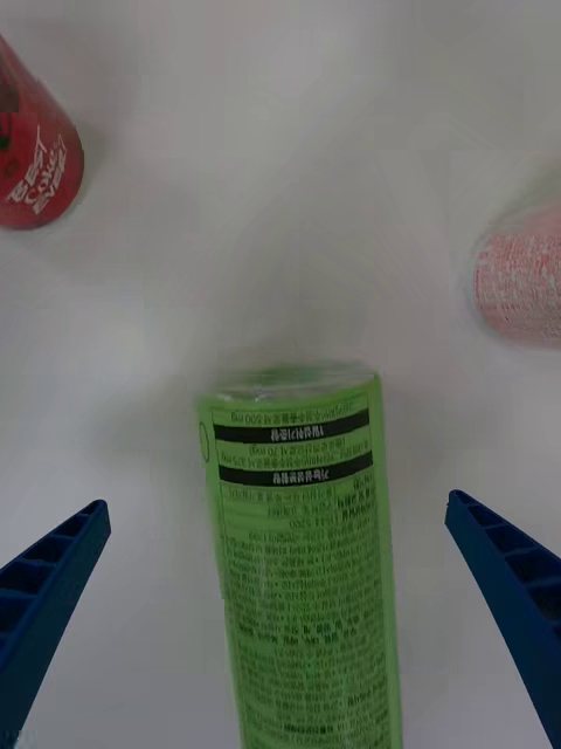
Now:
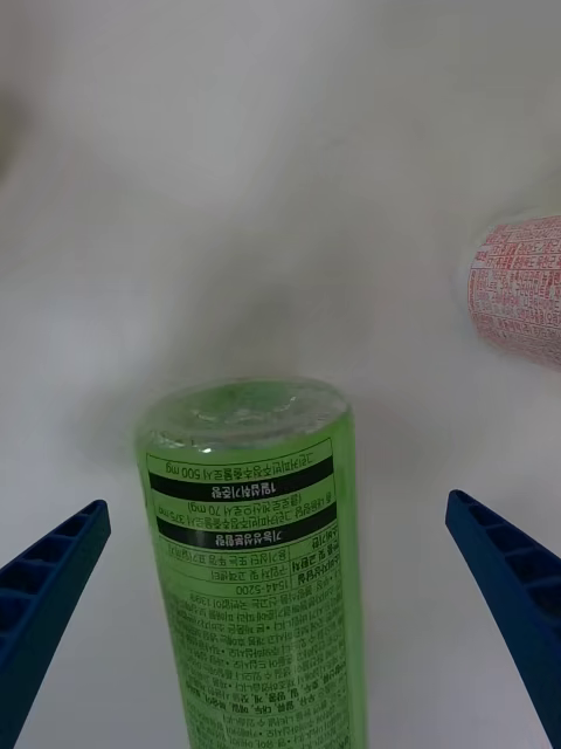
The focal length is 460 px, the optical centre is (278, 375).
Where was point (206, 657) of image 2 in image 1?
[260, 592]
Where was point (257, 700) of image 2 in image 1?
[306, 631]
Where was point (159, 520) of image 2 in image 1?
[221, 467]
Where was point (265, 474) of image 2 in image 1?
[316, 418]
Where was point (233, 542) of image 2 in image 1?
[287, 479]
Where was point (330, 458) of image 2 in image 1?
[366, 410]
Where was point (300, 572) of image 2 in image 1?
[344, 509]
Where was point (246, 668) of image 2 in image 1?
[296, 600]
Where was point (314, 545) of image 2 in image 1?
[355, 486]
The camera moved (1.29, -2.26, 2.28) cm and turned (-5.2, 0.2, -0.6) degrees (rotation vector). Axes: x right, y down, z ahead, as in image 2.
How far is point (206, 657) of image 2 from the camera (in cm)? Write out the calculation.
Same point in image 1: (260, 592)
Lens distortion: small
Without the rotation = (260, 592) rotated by (5.2, -0.2, 0.6) degrees = (257, 543)
Parallax in y = 543 - 657 = -114 px
Pixels from centre = 543 - 375 = 168 px
Depth = (focal length · move down - pixels from centre · move ahead) / parallax = (460 · (-2.26) - 168 · 2.28) / (-114) = (-1039.6 - 383.04) / (-114) = -1422.64 / (-114) = 12.5 cm
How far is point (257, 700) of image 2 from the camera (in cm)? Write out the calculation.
Same point in image 1: (306, 631)
Lens distortion: small
Without the rotation = (306, 631) rotated by (5.2, -0.2, 0.6) degrees = (301, 579)
Parallax in y = 579 - 700 = -121 px
Pixels from centre = 579 - 375 = 204 px
Depth = (focal length · move down - pixels from centre · move ahead) / parallax = (460 · (-2.26) - 204 · 2.28) / (-121) = (-1039.6 - 465.12) / (-121) = -1504.72 / (-121) = 12.4 cm
